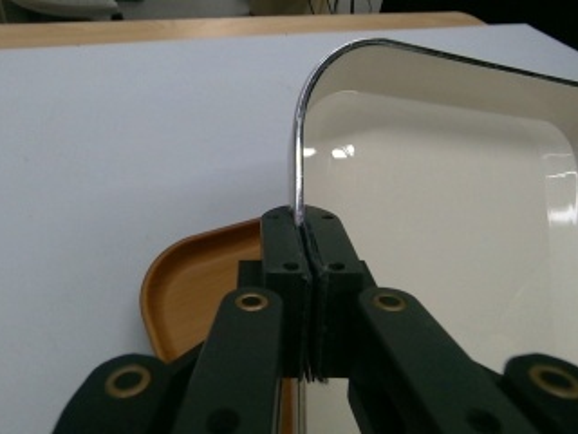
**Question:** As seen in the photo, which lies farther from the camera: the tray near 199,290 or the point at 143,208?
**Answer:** The point at 143,208

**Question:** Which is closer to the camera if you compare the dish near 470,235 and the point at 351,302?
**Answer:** The point at 351,302

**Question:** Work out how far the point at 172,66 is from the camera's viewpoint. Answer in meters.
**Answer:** 0.318 m

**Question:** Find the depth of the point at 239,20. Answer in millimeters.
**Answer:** 456 mm

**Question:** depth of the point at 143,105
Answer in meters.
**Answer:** 0.273 m

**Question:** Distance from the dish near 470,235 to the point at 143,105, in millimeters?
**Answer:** 225 mm

